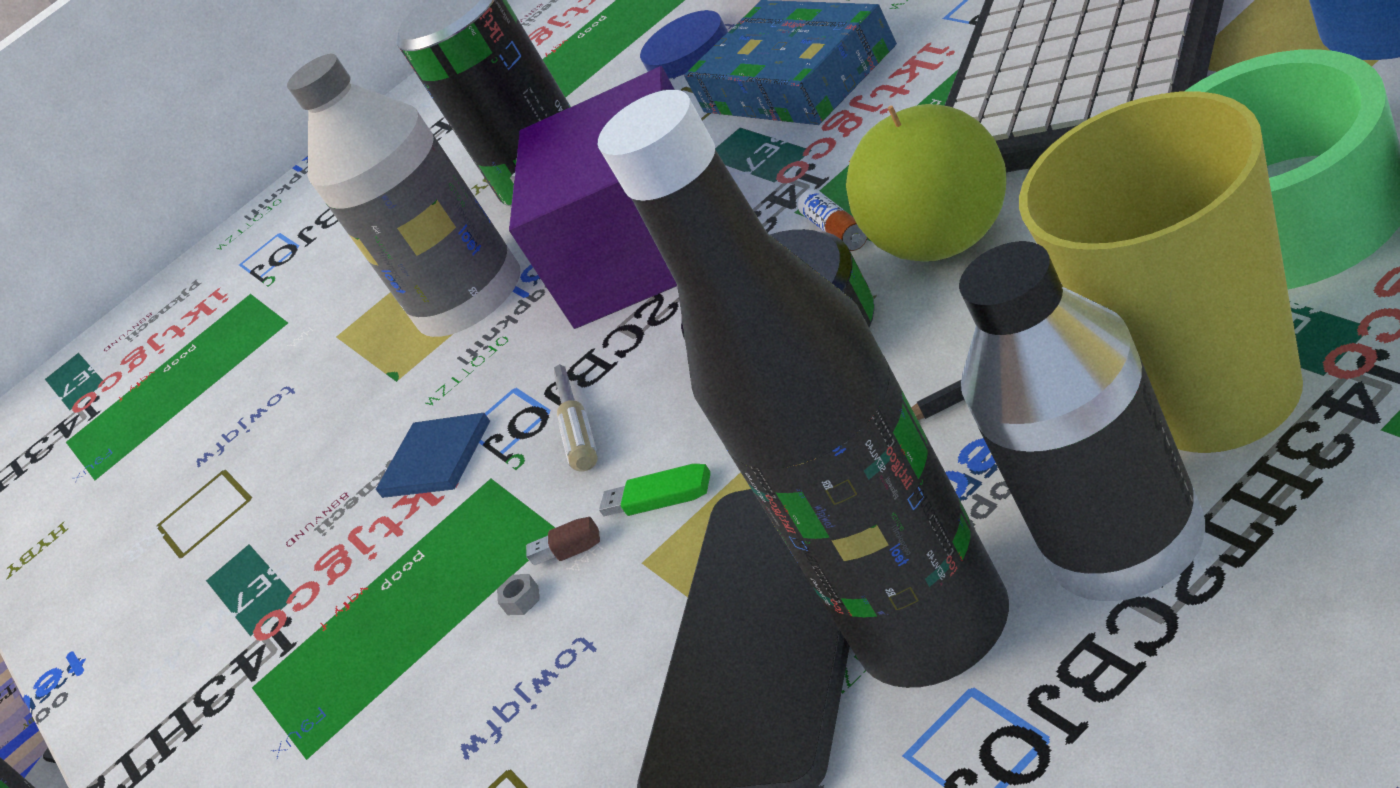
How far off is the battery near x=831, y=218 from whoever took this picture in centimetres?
82.7
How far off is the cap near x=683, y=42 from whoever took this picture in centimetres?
105.4
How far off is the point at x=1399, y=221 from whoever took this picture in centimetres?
66.5
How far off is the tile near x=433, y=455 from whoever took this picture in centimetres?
84.9
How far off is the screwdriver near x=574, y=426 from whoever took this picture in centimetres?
79.7
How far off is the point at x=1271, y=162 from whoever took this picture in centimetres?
72.8
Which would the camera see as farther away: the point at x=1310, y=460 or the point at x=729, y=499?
point at x=729, y=499
